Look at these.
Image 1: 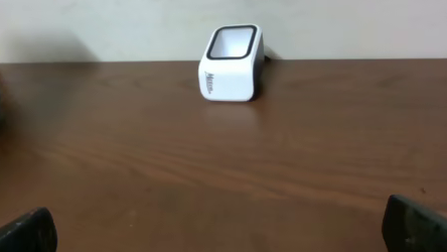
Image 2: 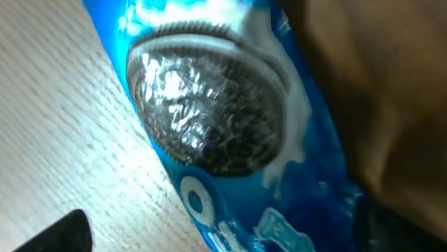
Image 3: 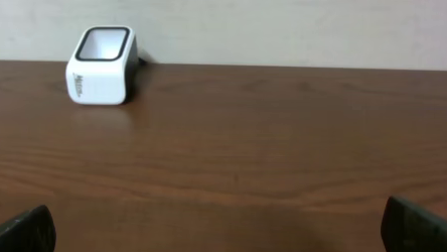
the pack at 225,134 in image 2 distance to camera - 3 inches
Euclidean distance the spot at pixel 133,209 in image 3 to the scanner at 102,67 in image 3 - 9 inches
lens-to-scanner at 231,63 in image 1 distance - 19 inches
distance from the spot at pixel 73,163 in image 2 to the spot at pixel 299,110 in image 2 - 4 inches
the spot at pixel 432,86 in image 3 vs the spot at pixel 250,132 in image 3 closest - the spot at pixel 250,132 in image 3
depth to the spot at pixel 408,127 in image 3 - 17 inches
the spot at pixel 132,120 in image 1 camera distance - 20 inches
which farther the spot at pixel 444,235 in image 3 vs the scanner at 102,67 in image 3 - the scanner at 102,67 in image 3
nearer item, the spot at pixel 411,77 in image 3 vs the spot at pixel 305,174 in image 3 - the spot at pixel 305,174 in image 3
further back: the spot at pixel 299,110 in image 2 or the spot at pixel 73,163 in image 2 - the spot at pixel 73,163 in image 2
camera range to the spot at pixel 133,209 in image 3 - 13 inches
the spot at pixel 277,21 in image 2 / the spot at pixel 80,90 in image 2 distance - 3 inches
